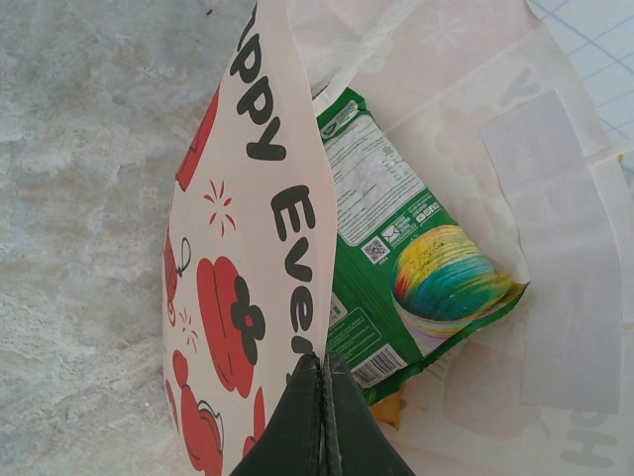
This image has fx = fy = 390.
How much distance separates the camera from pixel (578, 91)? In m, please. About 0.164 meters.
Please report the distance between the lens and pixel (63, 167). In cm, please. Pixel (63, 167) sits about 30.3 centimeters away.
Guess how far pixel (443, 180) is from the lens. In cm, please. I'd say 22.3 centimeters.
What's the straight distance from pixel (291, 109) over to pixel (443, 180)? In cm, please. 14.2 centimeters or so.
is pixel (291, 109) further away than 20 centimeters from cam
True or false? False.
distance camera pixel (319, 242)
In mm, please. The camera is 97 millimeters from pixel (319, 242).
